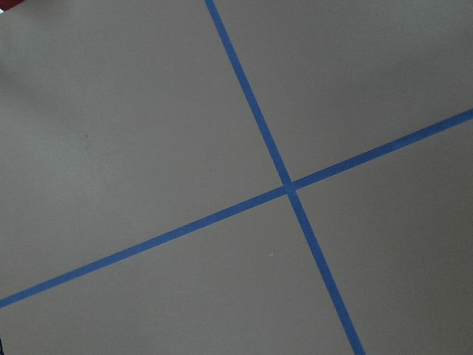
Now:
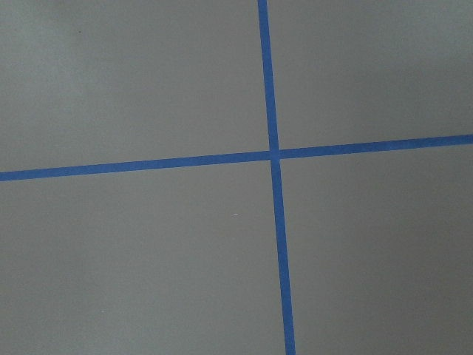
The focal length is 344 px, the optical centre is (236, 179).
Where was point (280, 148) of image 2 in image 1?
[292, 180]
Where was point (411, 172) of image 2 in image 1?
[425, 163]
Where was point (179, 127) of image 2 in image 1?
[195, 190]
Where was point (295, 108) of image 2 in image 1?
[294, 139]
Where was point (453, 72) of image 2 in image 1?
[431, 58]
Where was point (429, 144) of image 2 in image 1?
[433, 131]
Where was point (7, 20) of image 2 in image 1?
[25, 145]
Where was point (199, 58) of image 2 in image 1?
[194, 124]
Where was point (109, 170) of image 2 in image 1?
[144, 249]
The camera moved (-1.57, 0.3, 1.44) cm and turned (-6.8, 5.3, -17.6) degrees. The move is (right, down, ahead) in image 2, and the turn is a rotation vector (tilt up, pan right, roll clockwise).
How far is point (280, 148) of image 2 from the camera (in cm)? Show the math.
Match in image 1: (292, 180)
Lens distortion: small
With the camera's turn undone = (292, 180) rotated by (6.8, -5.3, 17.6) degrees = (264, 152)
Shift in x = 264 − 280 = -16 px
Pixels from centre = 264 − 236 = 28 px
Depth = (focal length × move right − pixels from centre × move ahead) ÷ shift = (344 × (-1.57) − 28 × 1.44) ÷ (-16) = (-540.08 − 40.32) ÷ (-16) = -580.4 ÷ (-16) = 36.3 cm
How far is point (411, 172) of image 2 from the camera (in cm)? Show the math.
Match in image 1: (425, 163)
Lens distortion: small
With the camera's turn undone = (425, 163) rotated by (6.8, -5.3, 17.6) degrees = (389, 175)
Shift in x = 389 − 411 = -22 px
Pixels from centre = 389 − 236 = 153 px
Depth = (focal length × move right − pixels from centre × move ahead) ÷ shift = (344 × (-1.57) − 153 × 1.44) ÷ (-22) = (-540.08 − 220.32) ÷ (-22) = -760.4 ÷ (-22) = 34.6 cm
